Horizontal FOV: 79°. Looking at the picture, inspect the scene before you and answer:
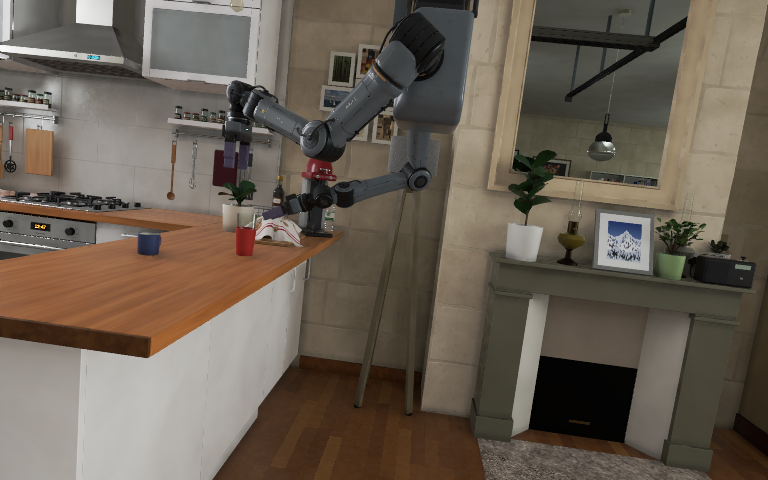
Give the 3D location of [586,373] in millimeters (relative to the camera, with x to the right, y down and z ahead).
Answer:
(1080, 712, 2505)

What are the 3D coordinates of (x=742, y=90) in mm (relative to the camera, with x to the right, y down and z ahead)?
(1770, -738, 2318)

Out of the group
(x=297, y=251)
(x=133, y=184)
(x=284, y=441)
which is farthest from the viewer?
(x=133, y=184)

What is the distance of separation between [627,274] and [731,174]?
0.781 m

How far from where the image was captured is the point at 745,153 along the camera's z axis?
2674mm

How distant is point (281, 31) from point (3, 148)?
1.958 m

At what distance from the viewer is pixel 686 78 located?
2.306 metres

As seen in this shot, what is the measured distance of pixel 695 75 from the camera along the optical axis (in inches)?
90.34

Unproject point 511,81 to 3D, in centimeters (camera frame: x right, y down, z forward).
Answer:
(64.4, -80.0, 237.0)

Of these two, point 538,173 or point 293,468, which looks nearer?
point 293,468

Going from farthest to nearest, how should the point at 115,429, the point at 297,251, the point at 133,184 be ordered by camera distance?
the point at 133,184 → the point at 297,251 → the point at 115,429

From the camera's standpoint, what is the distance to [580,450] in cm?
239.6

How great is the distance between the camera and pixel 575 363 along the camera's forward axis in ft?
8.214

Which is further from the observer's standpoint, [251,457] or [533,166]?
[533,166]

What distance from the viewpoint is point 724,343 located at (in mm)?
2268

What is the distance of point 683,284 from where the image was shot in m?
2.215

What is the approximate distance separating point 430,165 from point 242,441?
1.616 meters

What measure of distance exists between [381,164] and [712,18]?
70.97 inches

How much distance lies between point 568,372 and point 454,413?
0.656 metres

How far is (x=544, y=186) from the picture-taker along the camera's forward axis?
241.4cm

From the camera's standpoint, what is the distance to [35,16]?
2.733 metres

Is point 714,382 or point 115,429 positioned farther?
point 714,382

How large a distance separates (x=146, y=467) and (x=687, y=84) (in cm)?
275.2
